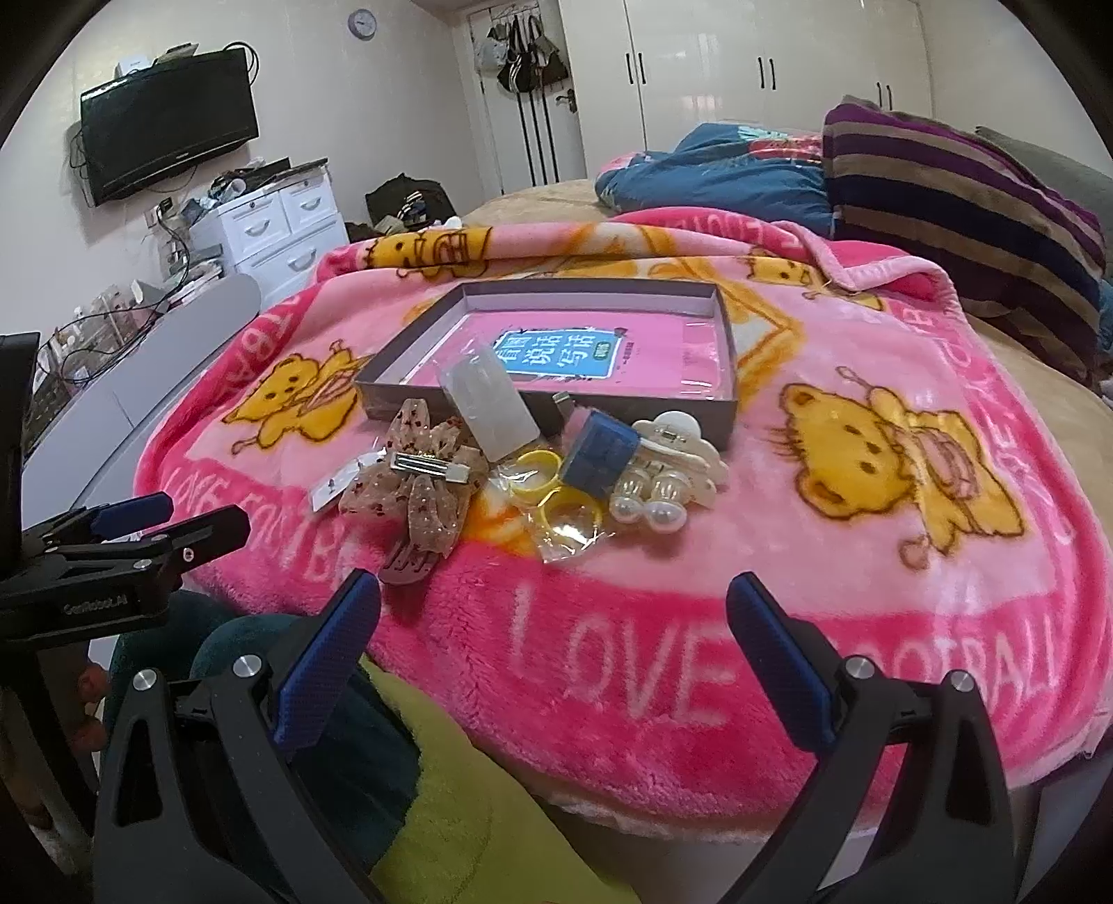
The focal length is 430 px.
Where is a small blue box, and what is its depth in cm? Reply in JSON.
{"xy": [604, 447], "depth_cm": 23.4}
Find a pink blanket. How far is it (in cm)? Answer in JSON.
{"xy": [902, 500], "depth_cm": 21.1}
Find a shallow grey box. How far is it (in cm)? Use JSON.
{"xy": [697, 300], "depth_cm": 42.6}
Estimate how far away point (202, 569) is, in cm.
26.9
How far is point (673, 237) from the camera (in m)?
0.55
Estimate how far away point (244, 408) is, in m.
0.40
